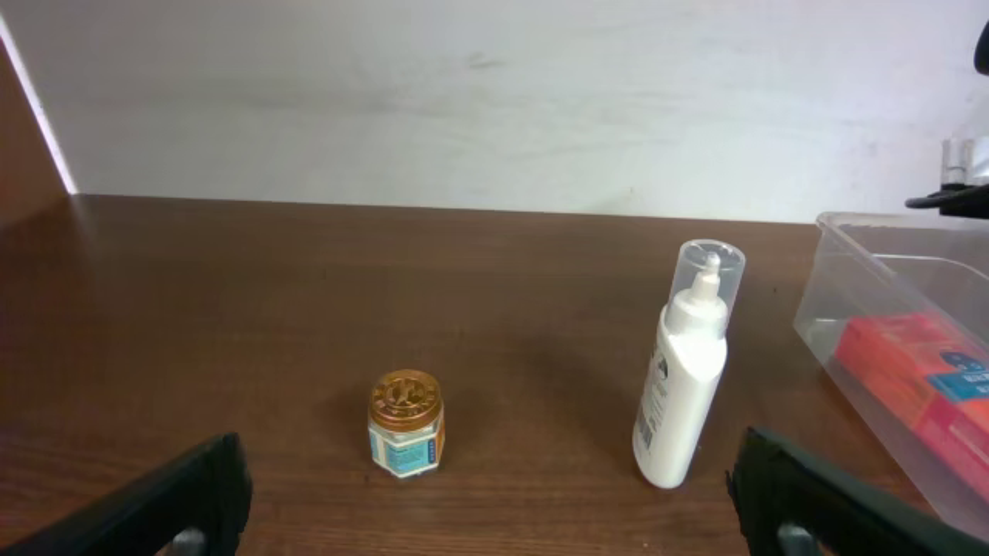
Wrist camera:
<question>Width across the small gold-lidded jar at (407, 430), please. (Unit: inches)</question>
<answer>1.6</answer>
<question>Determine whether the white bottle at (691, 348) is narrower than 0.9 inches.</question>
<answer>Nope</answer>
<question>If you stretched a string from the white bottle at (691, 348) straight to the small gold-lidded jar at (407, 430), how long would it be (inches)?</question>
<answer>5.9</answer>
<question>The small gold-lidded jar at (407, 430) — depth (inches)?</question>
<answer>10.5</answer>
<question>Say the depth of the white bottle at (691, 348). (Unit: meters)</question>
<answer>0.239</answer>
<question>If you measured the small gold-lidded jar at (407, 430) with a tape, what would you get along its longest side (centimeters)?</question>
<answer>6.0</answer>
